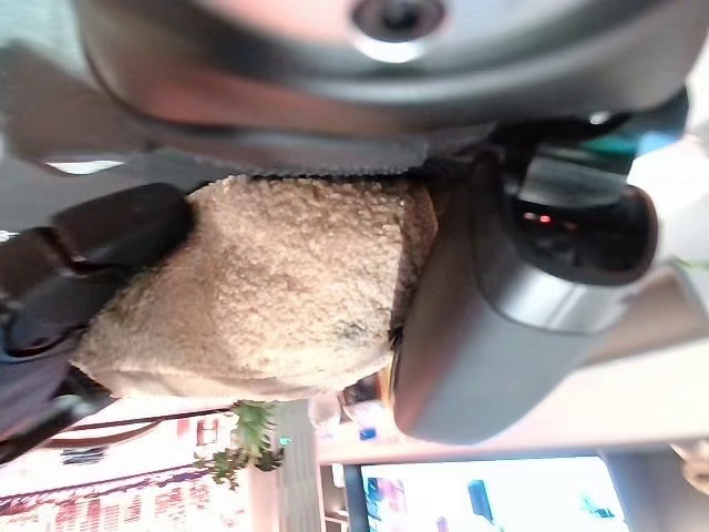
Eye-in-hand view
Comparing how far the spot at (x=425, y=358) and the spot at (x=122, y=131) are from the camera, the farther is the spot at (x=122, y=131).
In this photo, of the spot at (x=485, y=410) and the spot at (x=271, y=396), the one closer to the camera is the spot at (x=485, y=410).
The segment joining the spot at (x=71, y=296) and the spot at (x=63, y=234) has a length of 18 mm.
